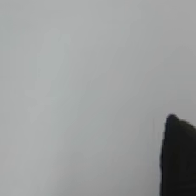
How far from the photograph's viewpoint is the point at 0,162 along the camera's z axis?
13.65 inches

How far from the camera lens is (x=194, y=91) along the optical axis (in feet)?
1.250

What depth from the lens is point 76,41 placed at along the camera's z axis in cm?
40.6

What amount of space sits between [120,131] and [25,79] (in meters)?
0.097

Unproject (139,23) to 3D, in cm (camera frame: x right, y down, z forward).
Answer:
(4.1, -7.2, 41.6)

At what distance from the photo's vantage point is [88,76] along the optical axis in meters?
0.387

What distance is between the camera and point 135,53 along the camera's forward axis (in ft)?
1.312

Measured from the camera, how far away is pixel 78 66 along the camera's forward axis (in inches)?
15.42

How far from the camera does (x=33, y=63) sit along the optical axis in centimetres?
39.3

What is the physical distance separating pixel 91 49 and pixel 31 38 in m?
0.060

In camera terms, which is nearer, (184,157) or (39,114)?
(184,157)

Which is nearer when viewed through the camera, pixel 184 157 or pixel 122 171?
pixel 184 157

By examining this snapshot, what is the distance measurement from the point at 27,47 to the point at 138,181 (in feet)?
0.525

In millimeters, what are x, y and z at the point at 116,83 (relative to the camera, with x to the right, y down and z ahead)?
(16, -13, 384)

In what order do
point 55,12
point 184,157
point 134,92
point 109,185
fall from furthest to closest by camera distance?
point 55,12 → point 134,92 → point 109,185 → point 184,157

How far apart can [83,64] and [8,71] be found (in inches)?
2.78

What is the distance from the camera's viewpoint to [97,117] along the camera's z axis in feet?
1.206

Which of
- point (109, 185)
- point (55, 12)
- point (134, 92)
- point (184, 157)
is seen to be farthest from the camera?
point (55, 12)

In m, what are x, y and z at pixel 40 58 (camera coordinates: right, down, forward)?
(-0.054, -0.036, 0.395)

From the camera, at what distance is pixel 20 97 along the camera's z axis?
1.233 feet

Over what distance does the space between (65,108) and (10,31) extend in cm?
10.2

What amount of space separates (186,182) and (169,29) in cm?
32.2

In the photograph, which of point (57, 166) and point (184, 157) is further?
point (57, 166)
